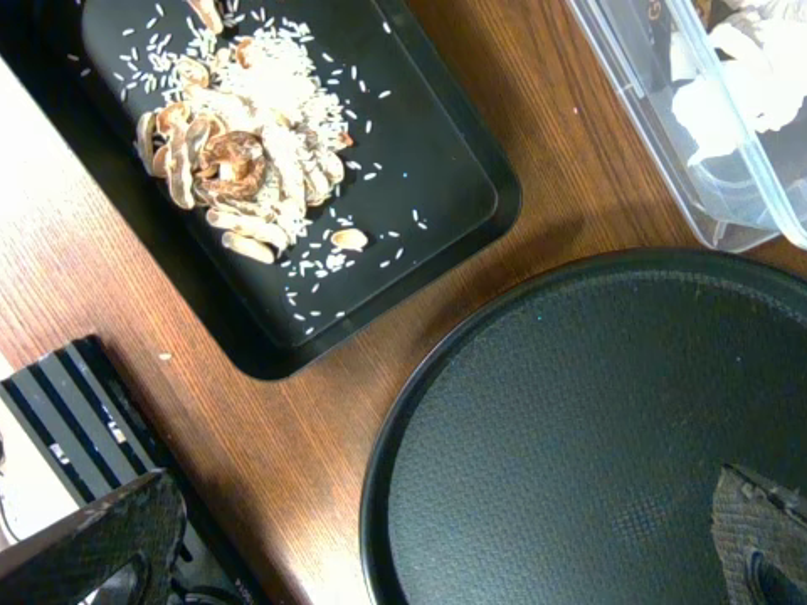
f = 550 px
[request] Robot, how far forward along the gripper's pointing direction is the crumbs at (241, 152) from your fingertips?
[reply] About 0.242 meters, forward only.
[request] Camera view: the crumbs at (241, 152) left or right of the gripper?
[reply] Left!
